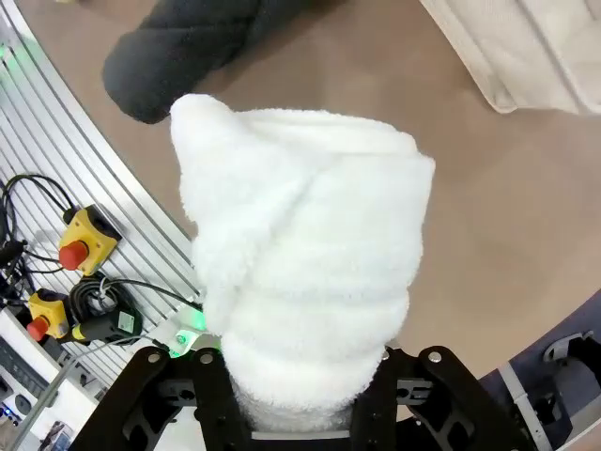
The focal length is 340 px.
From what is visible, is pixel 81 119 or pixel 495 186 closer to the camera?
pixel 495 186

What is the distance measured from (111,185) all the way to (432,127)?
45.9 centimetres

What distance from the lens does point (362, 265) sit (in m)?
0.082

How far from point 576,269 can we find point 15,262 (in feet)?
2.969

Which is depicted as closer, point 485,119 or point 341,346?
point 341,346

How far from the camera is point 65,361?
609 mm

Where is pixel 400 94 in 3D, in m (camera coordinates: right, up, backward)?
(0.089, 0.125, -0.284)

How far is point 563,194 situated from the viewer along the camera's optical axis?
308 mm

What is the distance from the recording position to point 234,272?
8.6 cm

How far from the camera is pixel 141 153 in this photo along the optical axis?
0.310 metres

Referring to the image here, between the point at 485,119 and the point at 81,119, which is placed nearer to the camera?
the point at 485,119

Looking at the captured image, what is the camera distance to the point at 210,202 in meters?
0.087

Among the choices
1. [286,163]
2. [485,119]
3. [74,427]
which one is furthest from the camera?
[74,427]

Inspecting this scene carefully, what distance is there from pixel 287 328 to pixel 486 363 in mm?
435

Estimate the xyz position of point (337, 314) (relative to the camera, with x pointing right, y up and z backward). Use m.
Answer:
(0.009, -0.021, -0.085)

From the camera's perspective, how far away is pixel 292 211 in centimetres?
7.9

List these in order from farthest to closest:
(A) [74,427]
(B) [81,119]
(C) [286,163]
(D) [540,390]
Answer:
(D) [540,390] > (A) [74,427] > (B) [81,119] > (C) [286,163]

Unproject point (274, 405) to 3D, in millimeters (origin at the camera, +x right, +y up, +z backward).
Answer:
(-8, -51, -92)

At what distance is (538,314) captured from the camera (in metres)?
0.369

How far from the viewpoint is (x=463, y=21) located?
0.208 metres

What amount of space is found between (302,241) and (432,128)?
0.266 metres

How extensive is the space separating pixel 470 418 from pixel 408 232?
0.185 ft

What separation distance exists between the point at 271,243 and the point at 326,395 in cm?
4.7
